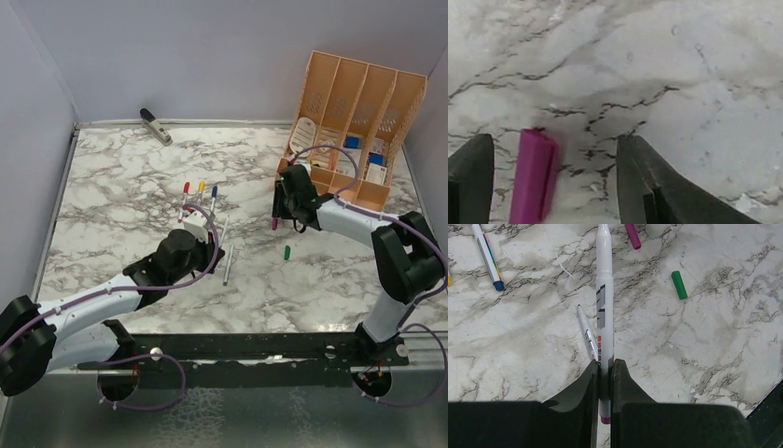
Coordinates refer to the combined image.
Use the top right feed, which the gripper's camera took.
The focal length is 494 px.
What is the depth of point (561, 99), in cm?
18.5
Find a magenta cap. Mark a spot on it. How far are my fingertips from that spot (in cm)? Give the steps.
Where the fingertips would meet: at (555, 144), depth ≈ 14.9 cm
Magenta cap: at (533, 183), depth ≈ 18.2 cm
Forward = object depth - fingertip depth = 18.2 - 14.9 = 3.3 cm
Right of the fingertips ≈ -1.0 cm
Down from the fingertips ≈ 1.9 cm
Total distance = sqrt(forward^2 + right^2 + down^2) = sqrt(3.3^2 + (-1.0)^2 + 1.9^2) = 3.9 cm
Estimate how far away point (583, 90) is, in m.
0.183
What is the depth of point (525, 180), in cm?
18.2
